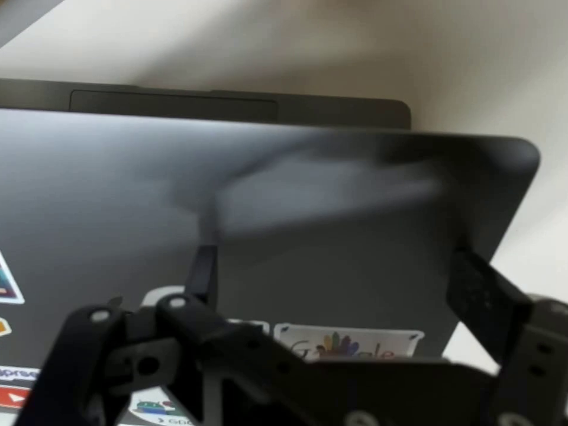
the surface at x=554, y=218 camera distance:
28 cm
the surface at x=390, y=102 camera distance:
28 cm
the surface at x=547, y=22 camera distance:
29 cm
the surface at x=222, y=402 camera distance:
10 cm
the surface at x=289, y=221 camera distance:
15 cm
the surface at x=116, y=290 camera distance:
17 cm
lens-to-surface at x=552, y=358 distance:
9 cm
